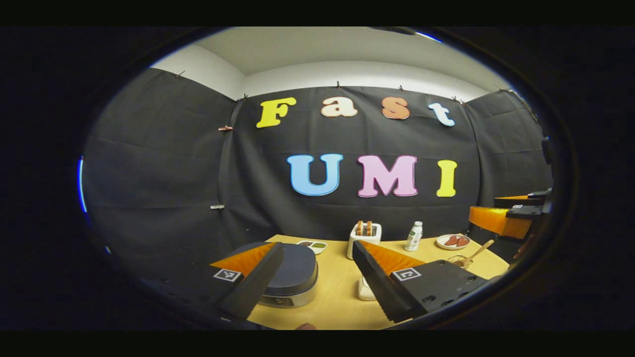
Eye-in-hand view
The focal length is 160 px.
**Question:** How far is the white toaster at (364, 233) from me, looking through this camera? Report lengths in centimetres. Use a full sentence.
**Answer:** The white toaster at (364, 233) lies at roughly 67.3 centimetres from the camera.

**Question:** How far is the small bottle at (413, 236) from me, looking through this camera? Report lengths in centimetres. Use a full sentence.
**Answer:** The small bottle at (413, 236) lies at roughly 62.3 centimetres from the camera.

**Question:** How far is the table at (337, 277) from me, looking through this camera? Report lengths in centimetres. Use a full sentence.
**Answer:** The table at (337, 277) lies at roughly 49.5 centimetres from the camera.

**Question:** How far is the spot at (434, 194) from me, looking through this camera? Report lengths in centimetres. Use a full sentence.
**Answer:** The spot at (434, 194) lies at roughly 79.4 centimetres from the camera.

**Question:** How far is the spot at (335, 187) from me, looking through this camera? Report lengths in centimetres. Use a full sentence.
**Answer:** The spot at (335, 187) lies at roughly 94.9 centimetres from the camera.

**Question:** How far is the spot at (310, 159) from me, looking through this camera? Report lengths in centimetres. Use a full sentence.
**Answer:** The spot at (310, 159) lies at roughly 97.5 centimetres from the camera.

**Question:** Nearer to camera: the spot at (258, 238), or the spot at (405, 242)? Use a full sentence.
**Answer:** Looking at the spot at (258, 238) and the spot at (405, 242), what sits nearer the lens is the spot at (405, 242).

